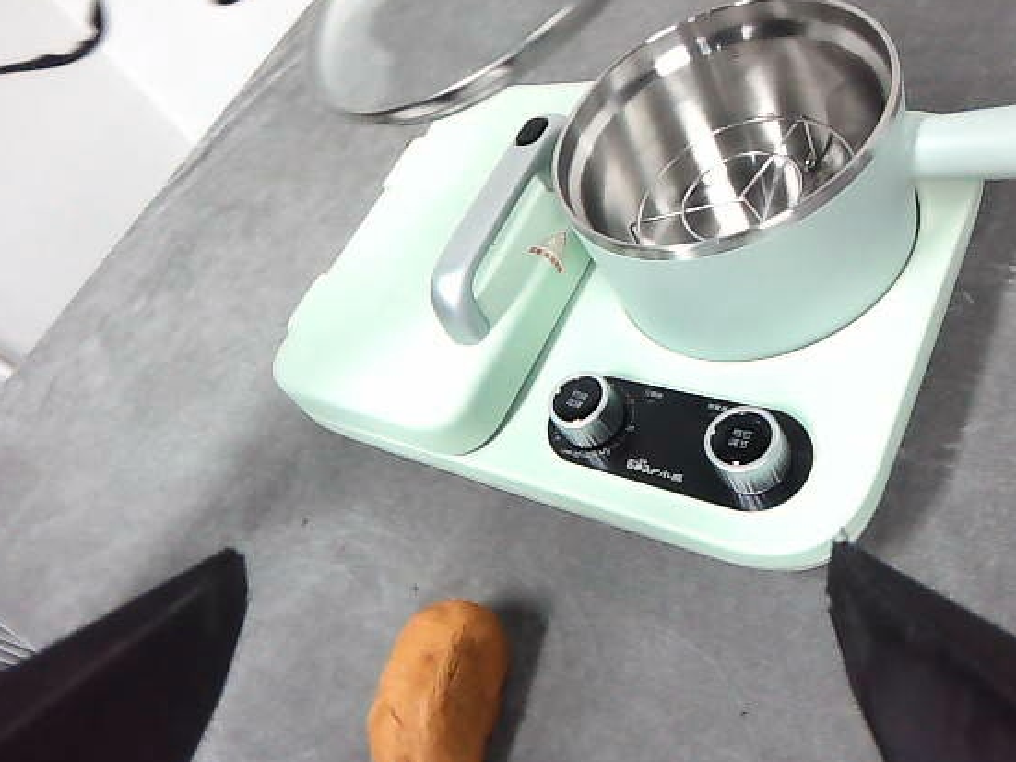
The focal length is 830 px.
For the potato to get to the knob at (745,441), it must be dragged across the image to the right.
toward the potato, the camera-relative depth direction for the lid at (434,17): closer
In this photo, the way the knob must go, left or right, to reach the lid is left.
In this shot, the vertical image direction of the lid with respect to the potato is up.
